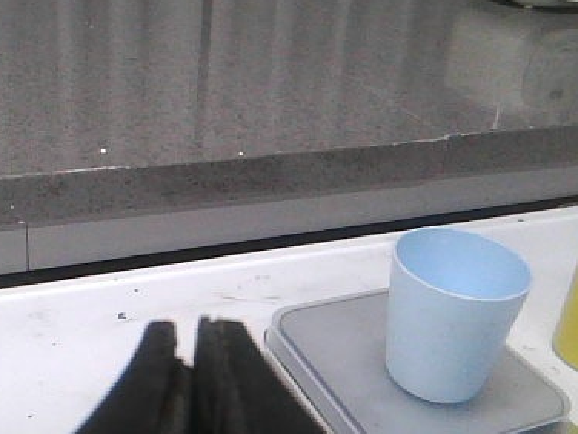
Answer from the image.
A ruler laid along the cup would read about 10.1 cm.
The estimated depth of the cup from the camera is 40.6 cm.
